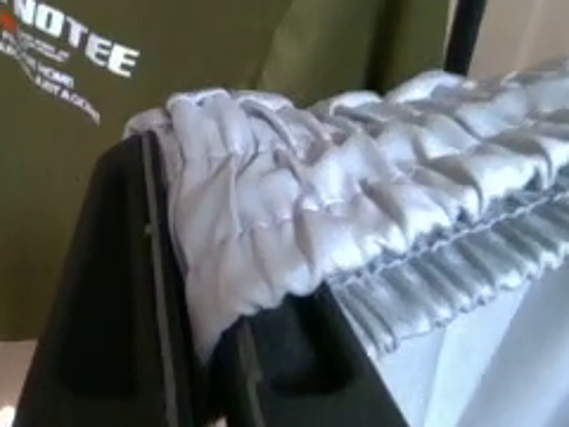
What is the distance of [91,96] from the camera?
400mm

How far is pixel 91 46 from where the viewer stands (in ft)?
1.235

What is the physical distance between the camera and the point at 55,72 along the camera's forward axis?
0.404 metres

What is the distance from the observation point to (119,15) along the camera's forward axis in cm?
35.4

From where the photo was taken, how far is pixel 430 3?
0.284 m

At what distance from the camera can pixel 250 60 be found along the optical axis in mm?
330

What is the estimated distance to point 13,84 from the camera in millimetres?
431
